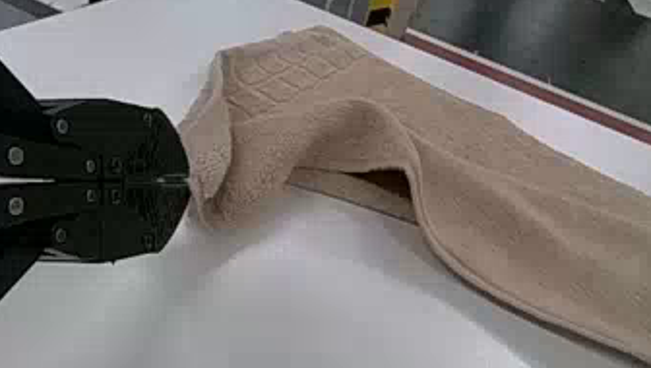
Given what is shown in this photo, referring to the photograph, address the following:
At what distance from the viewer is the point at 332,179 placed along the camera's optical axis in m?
0.295

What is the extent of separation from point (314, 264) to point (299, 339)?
0.150 feet

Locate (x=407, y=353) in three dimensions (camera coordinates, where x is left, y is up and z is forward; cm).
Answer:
(-4.2, -8.6, 21.2)

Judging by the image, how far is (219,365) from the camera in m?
0.192

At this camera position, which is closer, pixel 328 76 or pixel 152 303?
pixel 152 303

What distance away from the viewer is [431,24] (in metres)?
3.097

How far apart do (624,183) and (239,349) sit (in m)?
0.357

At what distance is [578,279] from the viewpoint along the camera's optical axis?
0.843 ft

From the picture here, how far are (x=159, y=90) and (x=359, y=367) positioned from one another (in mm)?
249

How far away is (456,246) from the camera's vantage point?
263mm

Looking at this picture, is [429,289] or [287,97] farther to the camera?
[287,97]

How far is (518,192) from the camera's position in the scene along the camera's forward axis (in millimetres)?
294

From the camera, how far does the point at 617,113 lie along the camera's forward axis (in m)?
2.647

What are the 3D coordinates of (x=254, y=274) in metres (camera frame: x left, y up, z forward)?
(0.038, -0.049, 0.228)

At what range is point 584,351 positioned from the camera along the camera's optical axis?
0.231m

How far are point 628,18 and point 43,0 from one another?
5.860 m

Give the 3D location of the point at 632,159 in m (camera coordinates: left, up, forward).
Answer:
(-0.299, 0.024, 0.401)

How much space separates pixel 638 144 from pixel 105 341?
0.496 meters

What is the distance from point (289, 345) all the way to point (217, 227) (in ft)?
0.266

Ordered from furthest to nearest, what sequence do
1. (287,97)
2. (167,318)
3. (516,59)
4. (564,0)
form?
(564,0) → (516,59) → (287,97) → (167,318)

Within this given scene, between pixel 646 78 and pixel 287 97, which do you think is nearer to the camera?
pixel 287 97

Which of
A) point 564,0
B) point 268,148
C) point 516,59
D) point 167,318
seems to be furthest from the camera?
point 564,0

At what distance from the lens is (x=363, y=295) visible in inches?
9.08
